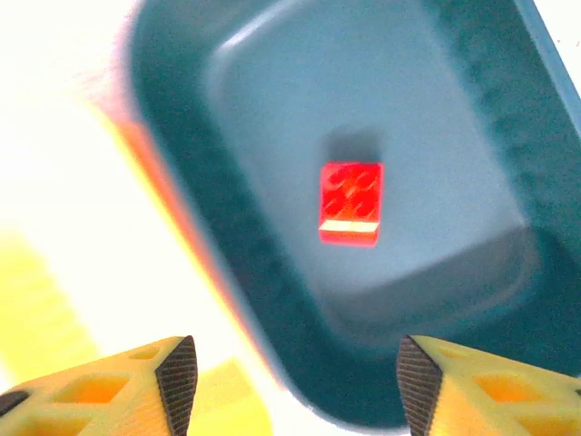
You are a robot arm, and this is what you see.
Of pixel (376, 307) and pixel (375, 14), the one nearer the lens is pixel (375, 14).
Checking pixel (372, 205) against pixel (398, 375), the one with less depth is pixel (398, 375).
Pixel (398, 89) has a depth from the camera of 19.7 centimeters.
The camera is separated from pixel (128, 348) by 27.5 centimeters.
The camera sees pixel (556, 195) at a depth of 16.1 centimeters.
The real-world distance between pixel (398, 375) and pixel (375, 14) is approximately 18.5 centimeters.
